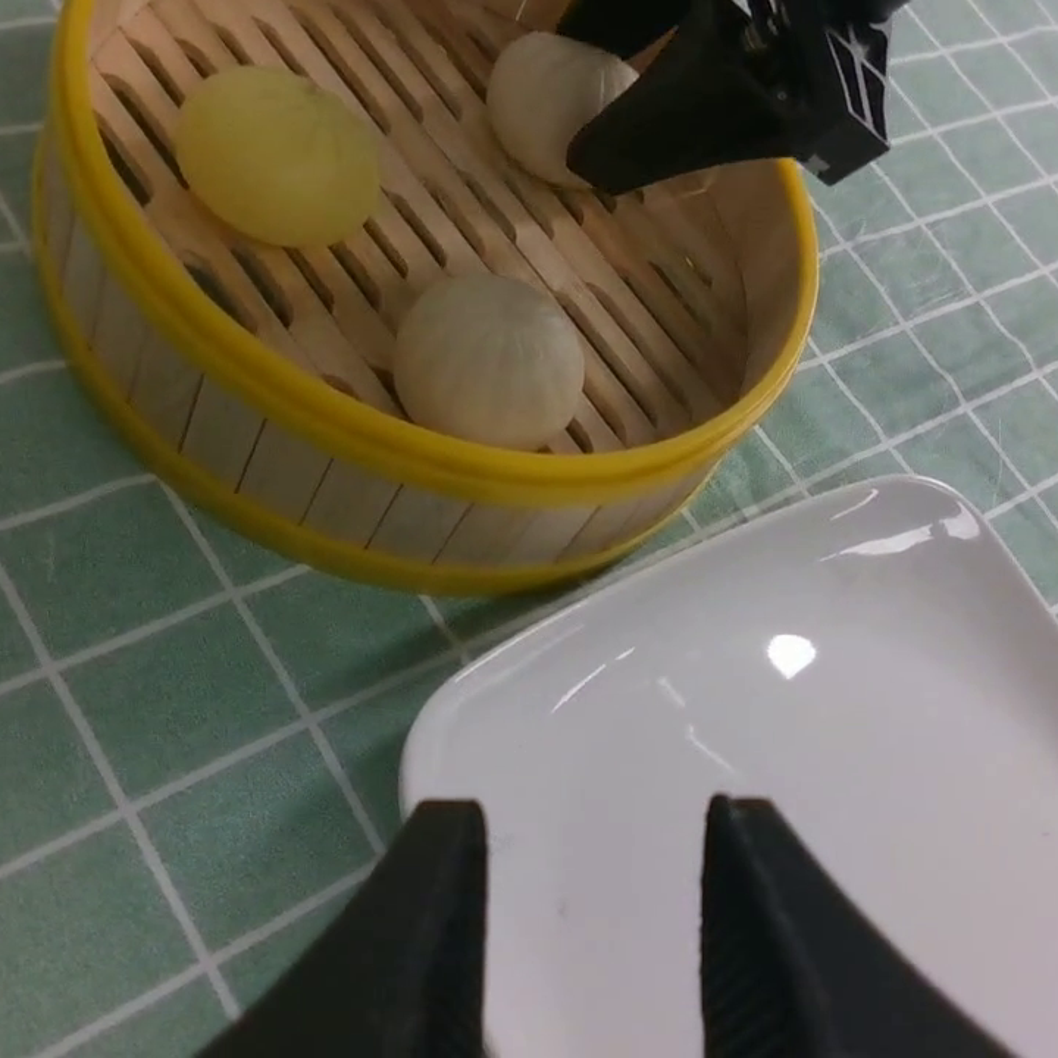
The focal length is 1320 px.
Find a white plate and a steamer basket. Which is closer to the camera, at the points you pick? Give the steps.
White plate: pixel (835, 670), depth ~ 41.3 cm
Steamer basket: pixel (227, 332), depth ~ 31.5 cm
Depths: 31.5 < 41.3
Closer to the camera: steamer basket
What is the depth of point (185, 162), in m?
0.358
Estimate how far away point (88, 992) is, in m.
0.294
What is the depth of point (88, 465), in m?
0.356
